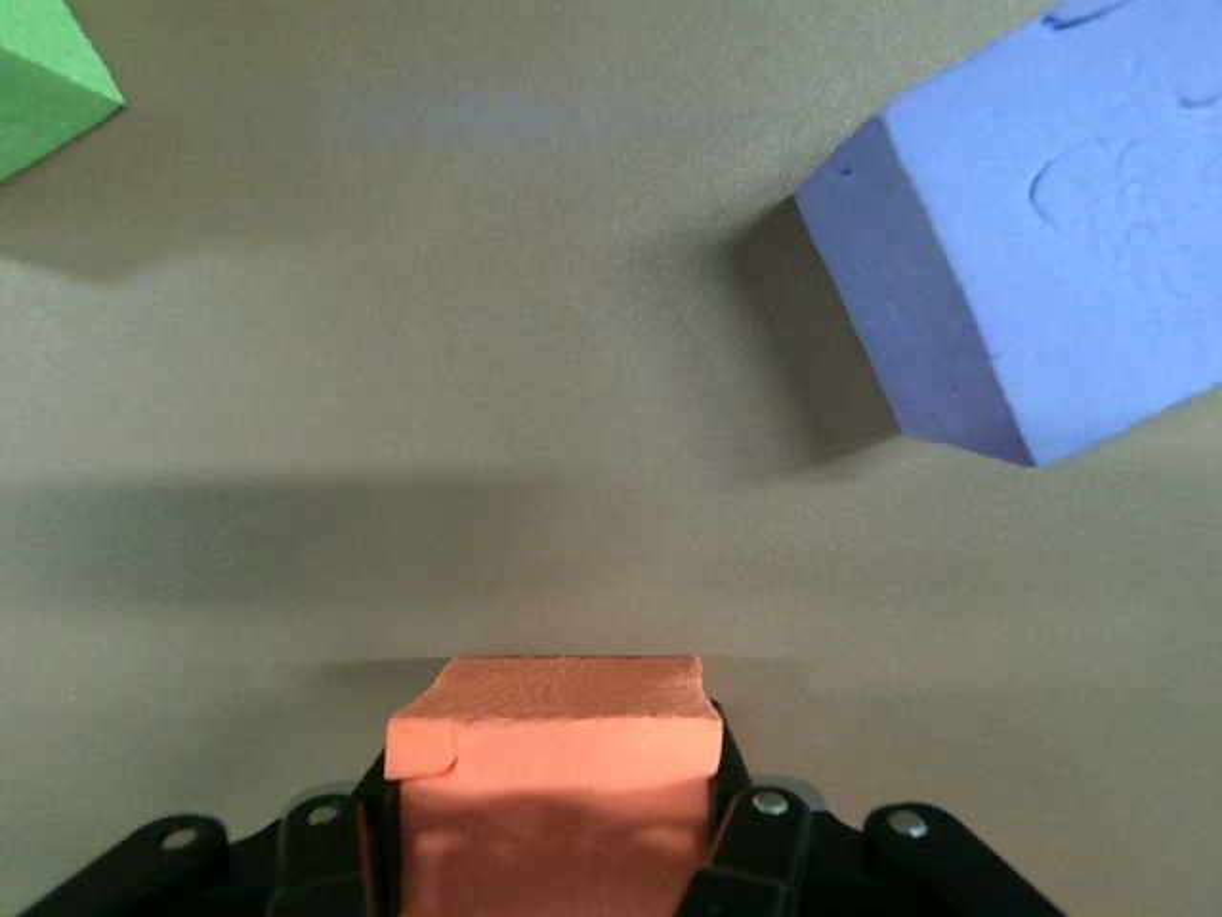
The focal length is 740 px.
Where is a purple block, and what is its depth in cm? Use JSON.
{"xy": [1032, 289], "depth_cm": 10.6}
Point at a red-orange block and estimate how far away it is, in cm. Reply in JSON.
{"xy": [554, 755], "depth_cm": 12.1}
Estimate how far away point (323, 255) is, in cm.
16.7
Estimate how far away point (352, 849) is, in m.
0.10
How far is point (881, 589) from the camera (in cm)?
17.2
